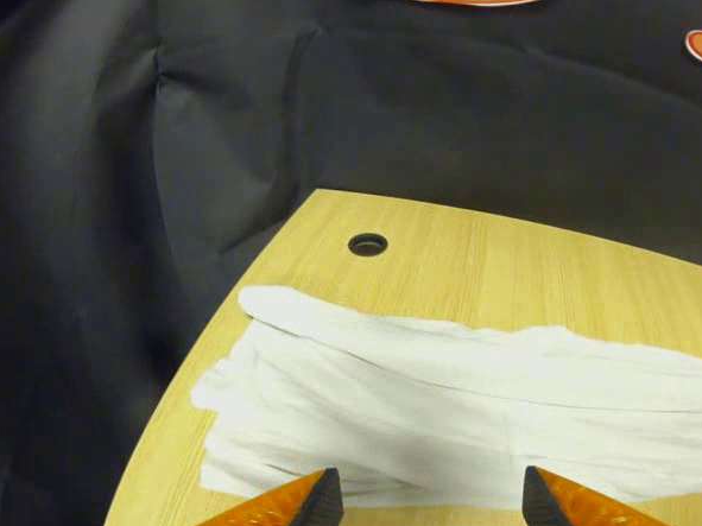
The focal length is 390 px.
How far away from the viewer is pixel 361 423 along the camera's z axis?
0.304m

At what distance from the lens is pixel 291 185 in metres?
0.626

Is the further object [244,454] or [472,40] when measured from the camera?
[472,40]

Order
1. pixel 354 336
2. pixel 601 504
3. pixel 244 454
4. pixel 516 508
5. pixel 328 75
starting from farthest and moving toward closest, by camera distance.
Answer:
pixel 328 75
pixel 354 336
pixel 244 454
pixel 516 508
pixel 601 504

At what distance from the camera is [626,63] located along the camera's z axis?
0.999 ft

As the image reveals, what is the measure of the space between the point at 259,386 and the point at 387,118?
1.406ft

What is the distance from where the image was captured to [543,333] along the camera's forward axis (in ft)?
1.200

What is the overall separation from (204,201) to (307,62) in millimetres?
269

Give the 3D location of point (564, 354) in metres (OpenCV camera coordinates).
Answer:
(0.223, 0.106, 0.342)

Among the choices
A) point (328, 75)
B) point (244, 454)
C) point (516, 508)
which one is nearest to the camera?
point (516, 508)

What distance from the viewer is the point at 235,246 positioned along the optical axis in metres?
0.589

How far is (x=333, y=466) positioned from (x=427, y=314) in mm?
217

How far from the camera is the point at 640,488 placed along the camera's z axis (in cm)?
20.7

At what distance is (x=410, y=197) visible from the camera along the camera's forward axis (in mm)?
607

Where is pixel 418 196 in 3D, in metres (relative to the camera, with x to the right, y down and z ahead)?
(0.105, -0.124, 0.601)

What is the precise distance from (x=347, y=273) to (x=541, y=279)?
0.839 feet

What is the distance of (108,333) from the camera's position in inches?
21.17

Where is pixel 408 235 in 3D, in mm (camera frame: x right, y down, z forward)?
(82, -46, 551)

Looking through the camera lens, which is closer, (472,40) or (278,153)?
(472,40)

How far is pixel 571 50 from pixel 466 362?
0.429 metres

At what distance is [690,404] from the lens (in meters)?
0.264

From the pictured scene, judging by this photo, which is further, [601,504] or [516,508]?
[516,508]

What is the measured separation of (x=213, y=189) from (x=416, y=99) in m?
0.321
